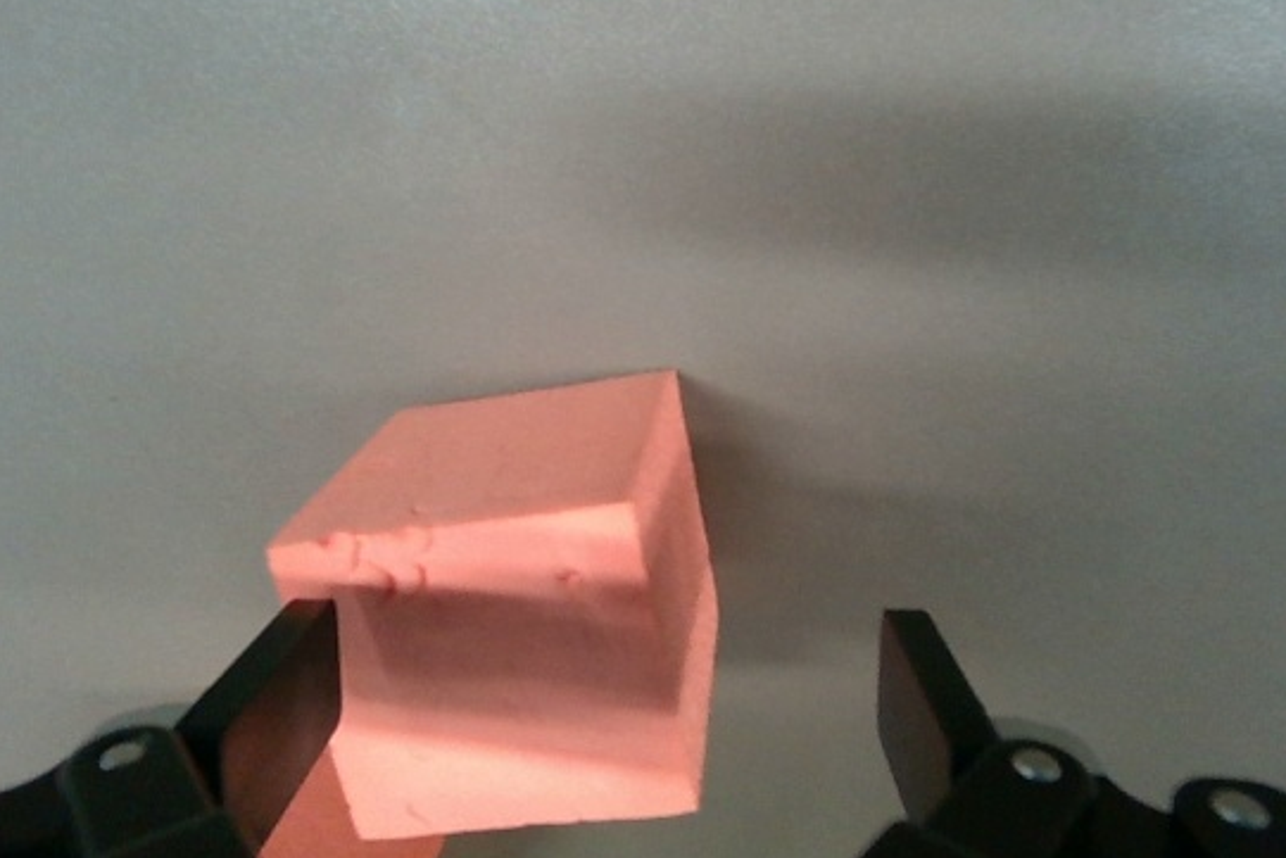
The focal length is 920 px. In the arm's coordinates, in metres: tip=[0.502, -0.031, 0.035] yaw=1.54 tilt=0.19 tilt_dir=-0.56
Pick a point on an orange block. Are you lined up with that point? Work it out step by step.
Orange block: at (521, 642)
Spot straight below the gripper: (610, 655)
Gap right in the picture ≈ -0.011 m
Gap up in the picture ≈ 0.014 m
Picture right, in the arm's axes = (cos(yaw), sin(yaw)) = (cos(1.54), sin(1.54)) = (0.031, 1.000)
Picture up, in the arm's axes = (-sin(yaw), cos(yaw)) = (-1.000, 0.031)
Move = gap right · picture right + gap up · picture up = -0.011 · (0.031, 1.000) + 0.014 · (-1.000, 0.031) = (-0.014, -0.011) m
Target = tip + move = (0.502, -0.031) + (-0.014, -0.011) = (0.488, -0.042) m
Distance to move = √((-0.014)² + (-0.011)²) = 0.018 m
Lined up (within 0.02 m)? 0.018 < 0.02, so yes
